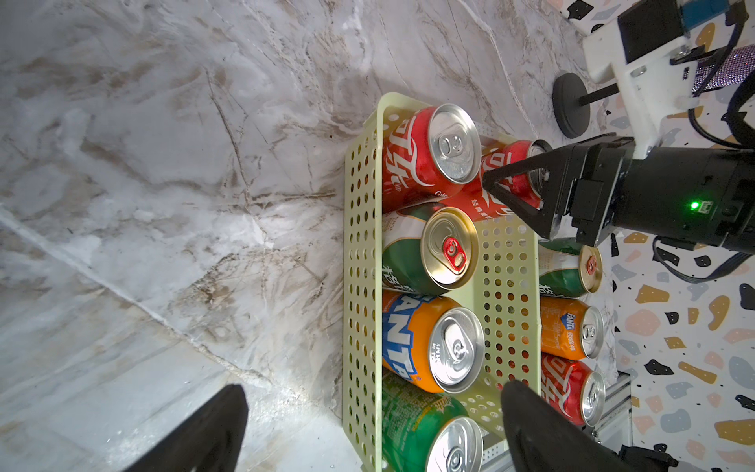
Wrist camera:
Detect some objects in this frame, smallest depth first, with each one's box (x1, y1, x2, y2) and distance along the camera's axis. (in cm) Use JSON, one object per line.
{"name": "orange Fanta can", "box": [382, 290, 485, 393], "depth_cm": 17.3}
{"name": "green soda can", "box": [382, 202, 479, 295], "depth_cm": 17.4}
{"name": "green soda can", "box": [382, 370, 483, 472], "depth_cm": 17.7}
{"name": "orange Fanta can", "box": [540, 296, 604, 360], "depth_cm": 28.1}
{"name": "light green plastic basket", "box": [343, 93, 541, 470], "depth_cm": 32.1}

